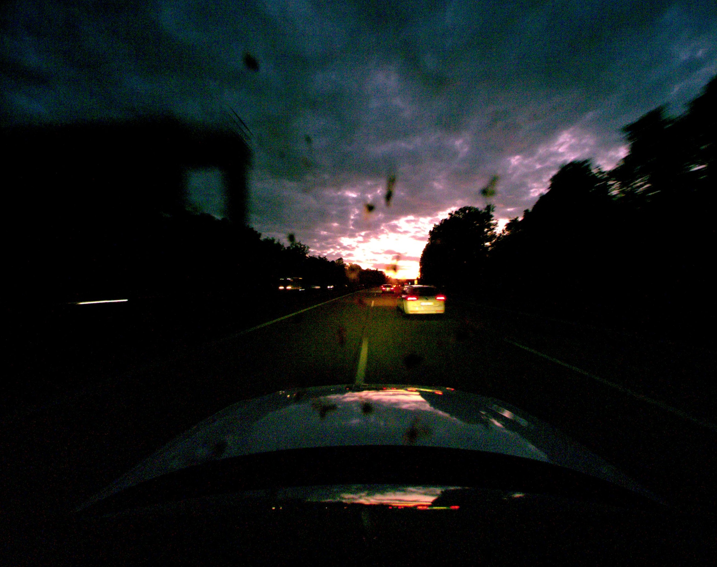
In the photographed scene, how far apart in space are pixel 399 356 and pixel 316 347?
2077mm

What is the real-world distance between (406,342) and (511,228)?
3055 inches

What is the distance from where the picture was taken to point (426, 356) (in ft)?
17.7

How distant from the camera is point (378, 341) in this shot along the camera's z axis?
698cm

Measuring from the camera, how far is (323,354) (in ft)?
19.0

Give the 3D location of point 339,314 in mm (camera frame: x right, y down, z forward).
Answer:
(-966, 1548, 13666)

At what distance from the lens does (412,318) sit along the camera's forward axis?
10.5 meters

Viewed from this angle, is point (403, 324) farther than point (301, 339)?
Yes

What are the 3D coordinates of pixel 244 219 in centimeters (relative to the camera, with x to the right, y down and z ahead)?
(-530, -294, 1261)

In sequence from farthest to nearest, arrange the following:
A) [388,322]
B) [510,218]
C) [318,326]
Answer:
1. [510,218]
2. [388,322]
3. [318,326]

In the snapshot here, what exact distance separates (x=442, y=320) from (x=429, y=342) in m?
4.32

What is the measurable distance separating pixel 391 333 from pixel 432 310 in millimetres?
2507

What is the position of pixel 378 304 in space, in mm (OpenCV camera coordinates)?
(1399, 1512, 19259)

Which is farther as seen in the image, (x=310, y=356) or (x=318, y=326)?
(x=318, y=326)

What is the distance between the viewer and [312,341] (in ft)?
23.7

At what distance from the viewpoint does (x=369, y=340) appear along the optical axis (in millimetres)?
7123

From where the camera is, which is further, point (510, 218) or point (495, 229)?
point (495, 229)

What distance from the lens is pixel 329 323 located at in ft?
34.1

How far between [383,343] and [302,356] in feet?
6.73

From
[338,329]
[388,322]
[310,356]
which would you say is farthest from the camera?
[388,322]

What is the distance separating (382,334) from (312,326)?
119 inches

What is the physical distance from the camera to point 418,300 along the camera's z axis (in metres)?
10.1

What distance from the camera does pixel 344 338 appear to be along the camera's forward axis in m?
7.45
